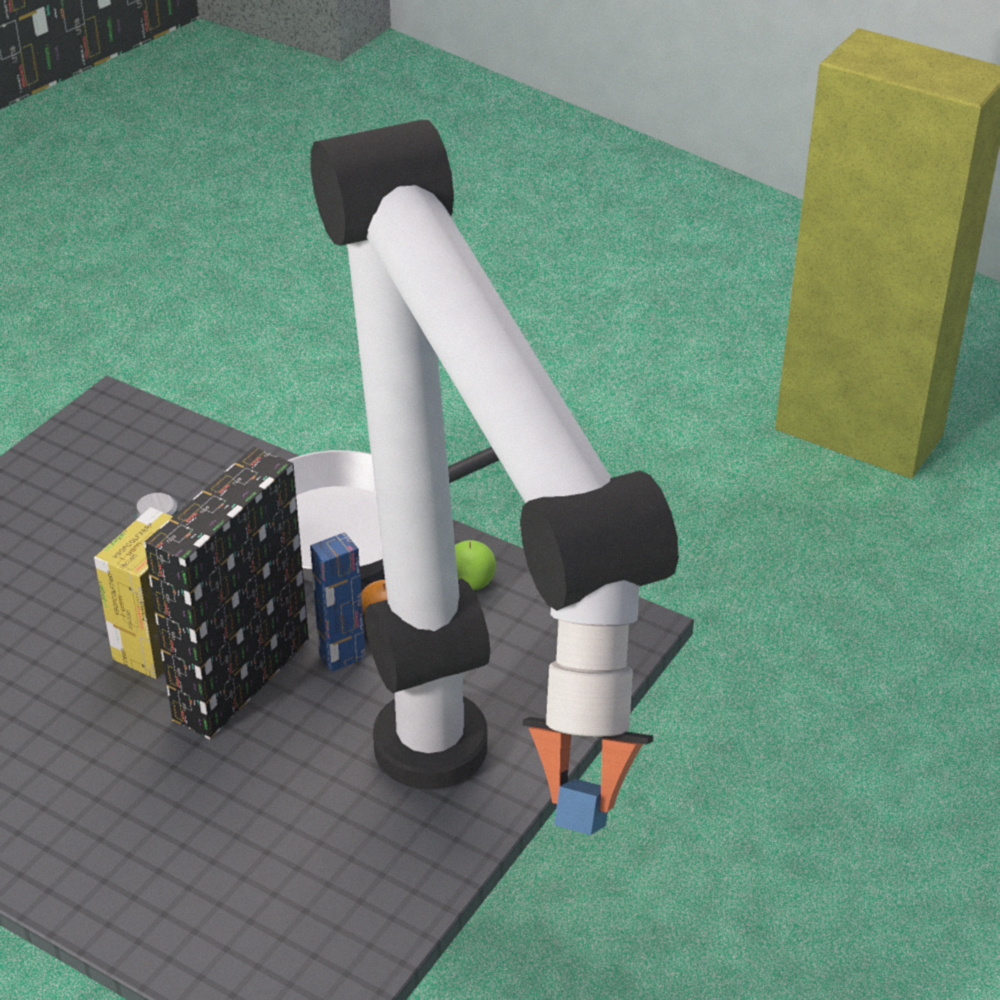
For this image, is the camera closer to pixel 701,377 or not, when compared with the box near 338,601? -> no
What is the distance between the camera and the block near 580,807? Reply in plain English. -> The block near 580,807 has a depth from the camera of 1.71 metres.
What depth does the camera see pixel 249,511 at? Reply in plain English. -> The distance from the camera to pixel 249,511 comes out to 2.12 metres.
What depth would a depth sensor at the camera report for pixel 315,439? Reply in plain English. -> The z-distance from the camera to pixel 315,439 is 3.81 metres.
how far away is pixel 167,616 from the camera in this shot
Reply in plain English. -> Pixel 167,616 appears at a camera distance of 2.12 metres.
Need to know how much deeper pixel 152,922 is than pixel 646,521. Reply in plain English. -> The extra depth of pixel 152,922 over pixel 646,521 is 0.36 metres.
